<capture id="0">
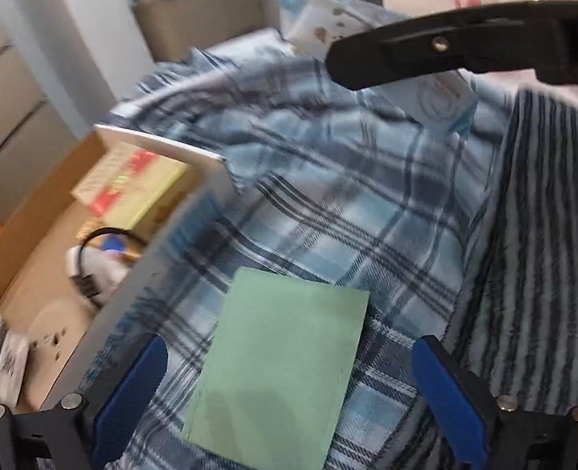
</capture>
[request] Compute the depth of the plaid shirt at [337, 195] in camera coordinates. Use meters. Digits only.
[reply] 0.188
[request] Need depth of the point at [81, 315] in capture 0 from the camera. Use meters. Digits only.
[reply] 0.155
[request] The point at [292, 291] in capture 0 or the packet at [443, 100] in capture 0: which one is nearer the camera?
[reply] packet at [443, 100] in capture 0
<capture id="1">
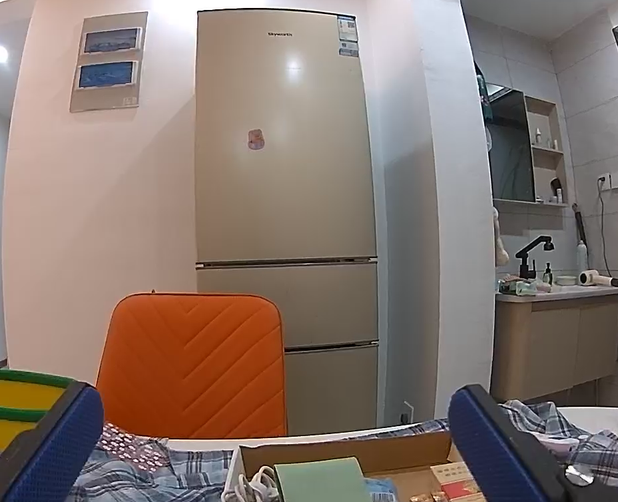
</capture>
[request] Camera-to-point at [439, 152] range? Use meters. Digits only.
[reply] 1.333
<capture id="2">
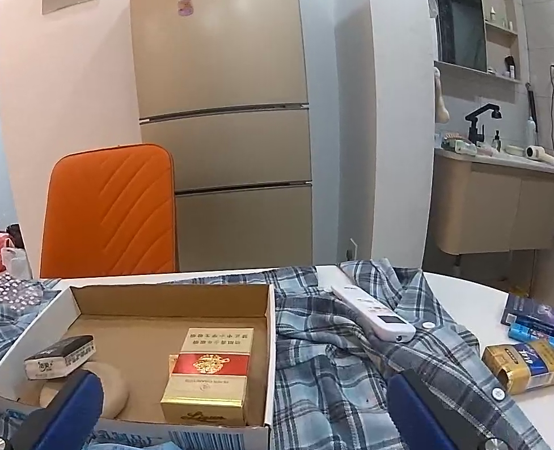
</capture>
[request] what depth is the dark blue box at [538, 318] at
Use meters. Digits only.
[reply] 0.311
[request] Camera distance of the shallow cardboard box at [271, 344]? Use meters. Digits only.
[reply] 0.260
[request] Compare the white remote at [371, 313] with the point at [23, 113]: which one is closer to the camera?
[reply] white remote at [371, 313]
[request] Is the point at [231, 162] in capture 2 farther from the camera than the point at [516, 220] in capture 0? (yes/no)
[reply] Yes
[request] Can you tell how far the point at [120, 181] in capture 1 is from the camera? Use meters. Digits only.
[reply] 1.529
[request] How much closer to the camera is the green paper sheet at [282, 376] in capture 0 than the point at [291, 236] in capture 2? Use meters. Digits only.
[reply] 1.028
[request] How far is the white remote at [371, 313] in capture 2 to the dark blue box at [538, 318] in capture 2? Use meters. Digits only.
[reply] 0.217
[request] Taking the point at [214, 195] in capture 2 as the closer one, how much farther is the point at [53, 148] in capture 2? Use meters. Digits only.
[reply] 0.342
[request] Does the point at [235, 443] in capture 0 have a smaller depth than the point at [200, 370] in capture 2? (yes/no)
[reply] Yes
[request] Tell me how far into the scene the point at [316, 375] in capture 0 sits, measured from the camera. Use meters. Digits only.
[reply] 0.126
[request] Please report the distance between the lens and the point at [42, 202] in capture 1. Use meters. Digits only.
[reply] 1.456
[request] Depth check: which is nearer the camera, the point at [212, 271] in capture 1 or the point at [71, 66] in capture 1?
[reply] point at [212, 271] in capture 1
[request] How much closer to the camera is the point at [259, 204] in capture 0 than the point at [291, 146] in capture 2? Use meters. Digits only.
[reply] 0.880
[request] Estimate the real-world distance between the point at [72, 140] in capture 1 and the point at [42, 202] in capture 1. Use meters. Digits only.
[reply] 0.295
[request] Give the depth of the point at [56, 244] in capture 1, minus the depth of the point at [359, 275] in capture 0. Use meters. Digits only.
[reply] 1.311
